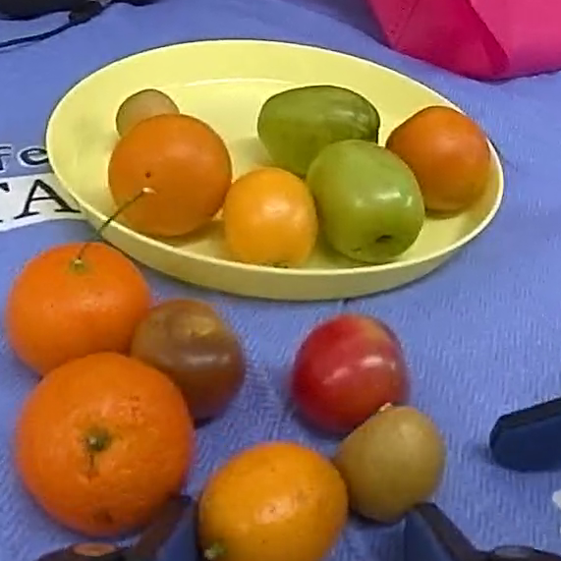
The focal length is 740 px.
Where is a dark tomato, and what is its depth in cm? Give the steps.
Position in the image: (190, 357)
Opposite edges: (150, 309), (235, 395)
Span in pixels = sqrt((235 - 150)**2 + (395 - 309)**2) = 121 px
True span ~ 3.2 cm
Depth = focal length * true span / span in pixels = 740 * 3.2 / 121 = 19.6 cm
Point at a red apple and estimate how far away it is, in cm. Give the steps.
Position in the image: (350, 371)
Opposite edges: (291, 402), (397, 342)
Span in pixels = sqrt((397 - 291)**2 + (402 - 342)**2) = 122 px
True span ~ 3.2 cm
Depth = focal length * true span / span in pixels = 740 * 3.2 / 122 = 19.4 cm
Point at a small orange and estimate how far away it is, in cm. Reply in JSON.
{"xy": [273, 514], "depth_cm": 14.7}
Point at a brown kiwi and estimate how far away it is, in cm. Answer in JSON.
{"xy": [389, 462], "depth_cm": 16.3}
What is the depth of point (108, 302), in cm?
18.9
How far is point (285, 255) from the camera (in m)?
0.237
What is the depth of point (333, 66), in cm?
35.2
